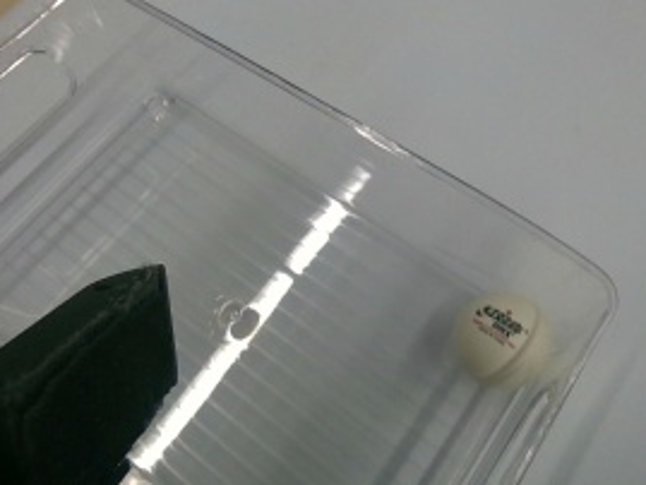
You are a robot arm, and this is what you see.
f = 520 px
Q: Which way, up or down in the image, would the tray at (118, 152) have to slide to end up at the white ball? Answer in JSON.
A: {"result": "down"}
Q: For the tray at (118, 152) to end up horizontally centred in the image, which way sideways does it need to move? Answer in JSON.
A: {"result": "right"}
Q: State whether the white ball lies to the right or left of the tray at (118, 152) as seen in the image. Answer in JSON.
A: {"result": "right"}
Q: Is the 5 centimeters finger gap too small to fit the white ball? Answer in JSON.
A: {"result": false}
